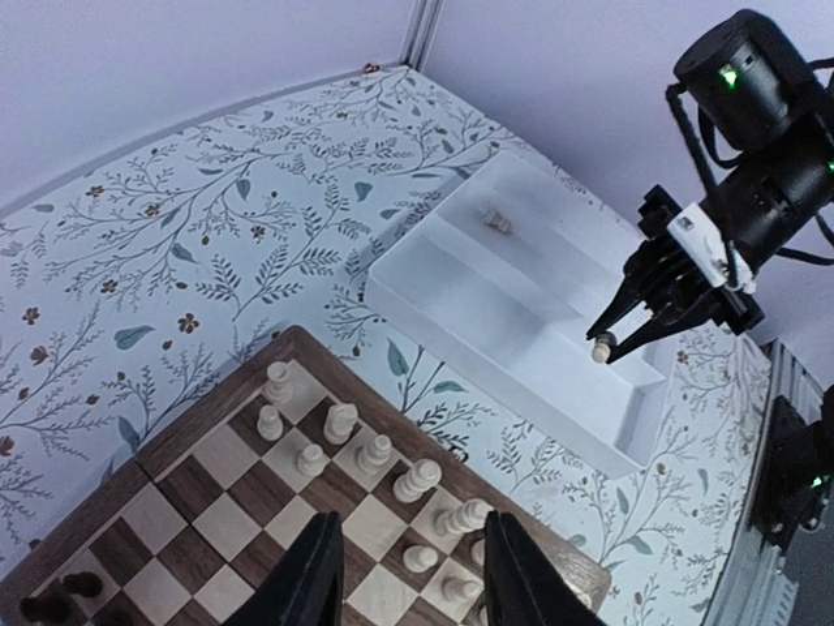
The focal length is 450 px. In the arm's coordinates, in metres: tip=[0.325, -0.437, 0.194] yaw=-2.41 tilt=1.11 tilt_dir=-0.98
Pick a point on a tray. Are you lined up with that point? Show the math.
Tray: at (521, 313)
Going straight down, the gripper lands at: (331, 569)
Offset right in the picture ≈ 0.149 m
Offset up in the picture ≈ 0.216 m
Picture right, in the arm's axes = (cos(yaw), sin(yaw)) = (cos(-2.41), sin(-2.41)) = (-0.744, -0.668)
Picture up, in the arm's axes = (-sin(yaw), cos(yaw)) = (0.668, -0.744)
Move = offset right × picture right + offset up × picture up = 0.149 × (-0.744, -0.668) + 0.216 × (0.668, -0.744) = (0.033, -0.260) m
Target = tip + move = (0.325, -0.437) + (0.033, -0.260) = (0.358, -0.697) m
Distance to move = √(0.033² + (-0.260)²) = 0.262 m
Lined up (within 0.02 m)? 0.262 ≥ 0.02, so no
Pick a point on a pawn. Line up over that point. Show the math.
Pawn: at (601, 348)
Going straight down, the gripper lands at: (331, 569)
Offset right in the picture ≈ 0.150 m
Offset up in the picture ≈ 0.125 m
Picture right, in the arm's axes = (cos(yaw), sin(yaw)) = (cos(-2.41), sin(-2.41)) = (-0.744, -0.668)
Picture up, in the arm's axes = (-sin(yaw), cos(yaw)) = (0.668, -0.744)
Move = offset right × picture right + offset up × picture up = 0.150 × (-0.744, -0.668) + 0.125 × (0.668, -0.744) = (-0.028, -0.193) m
Target = tip + move = (0.325, -0.437) + (-0.028, -0.193) = (0.297, -0.630) m
Distance to move = √((-0.028)² + (-0.193)²) = 0.195 m
Already lined up (within 0.02 m)? 0.195 ≥ 0.02, so no
